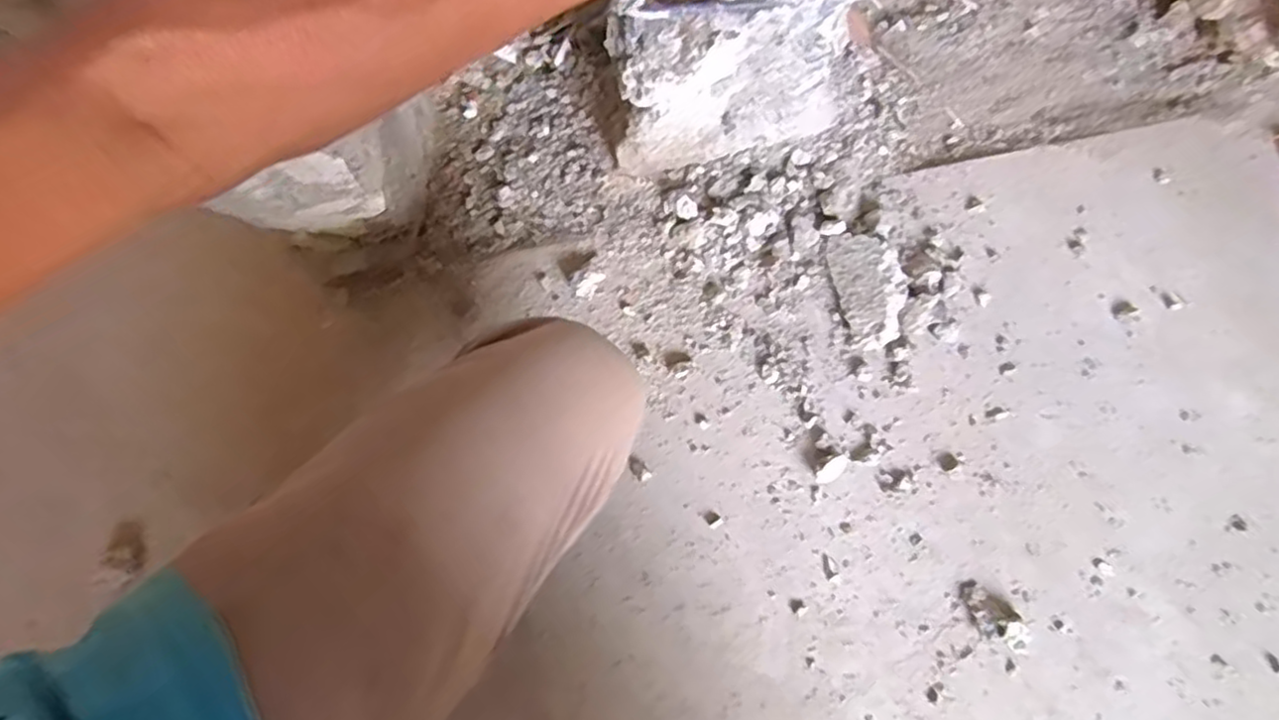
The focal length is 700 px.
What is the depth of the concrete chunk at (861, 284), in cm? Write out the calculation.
Edges: (847, 233), (881, 349)
Real span ≈ 11.2 cm
Apparent span = √((881 − 847)² + (349 − 233)²) = 121 px
Depth = focal length × real span / apparent span = 700 × 11.2 / 121 = 64.8 cm
